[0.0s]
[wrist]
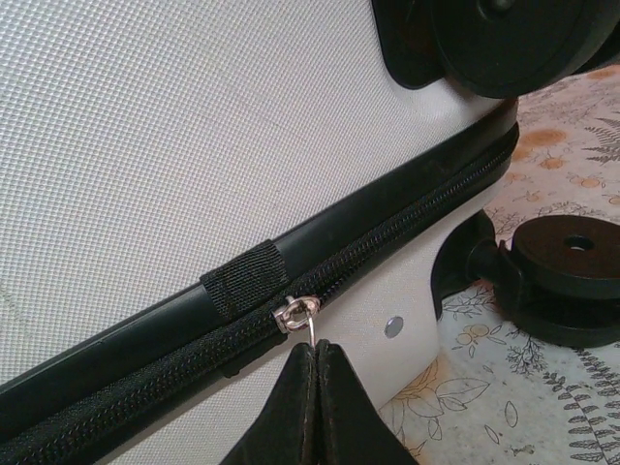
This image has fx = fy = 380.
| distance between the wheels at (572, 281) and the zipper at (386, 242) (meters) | 0.089 |
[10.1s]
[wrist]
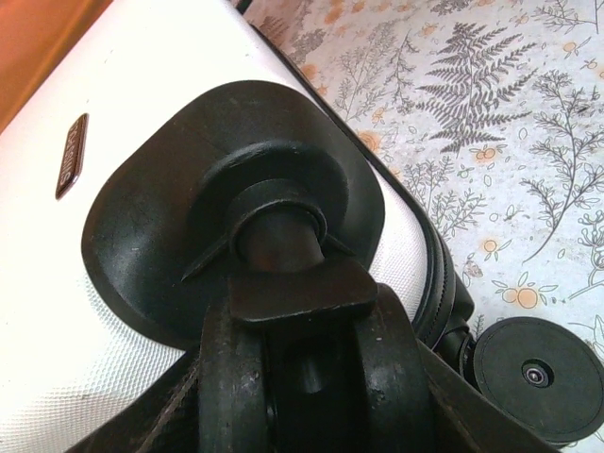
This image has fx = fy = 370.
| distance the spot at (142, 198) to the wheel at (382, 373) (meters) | 0.074 |
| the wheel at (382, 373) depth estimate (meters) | 0.065 |
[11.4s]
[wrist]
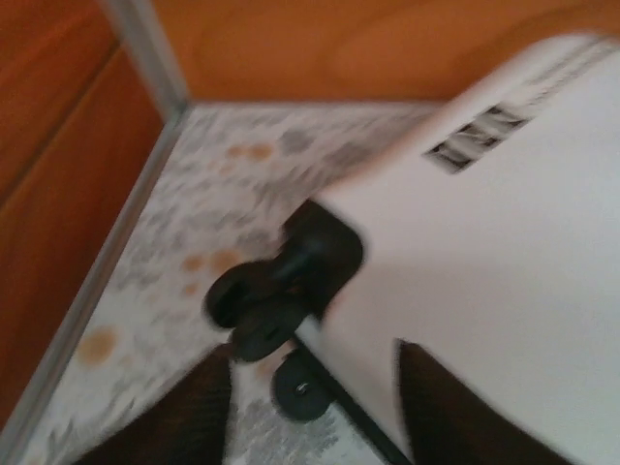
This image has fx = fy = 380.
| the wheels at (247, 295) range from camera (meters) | 0.247 |
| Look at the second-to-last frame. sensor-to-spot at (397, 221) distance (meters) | 0.142 |
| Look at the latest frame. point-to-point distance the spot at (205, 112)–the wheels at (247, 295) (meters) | 0.505 |
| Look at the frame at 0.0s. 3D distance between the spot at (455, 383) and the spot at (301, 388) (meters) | 0.149 |
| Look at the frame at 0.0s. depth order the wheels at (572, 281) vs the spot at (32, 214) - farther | wheels at (572, 281) |
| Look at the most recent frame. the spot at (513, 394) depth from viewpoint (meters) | 0.163 |
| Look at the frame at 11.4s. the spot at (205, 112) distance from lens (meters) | 0.660 |
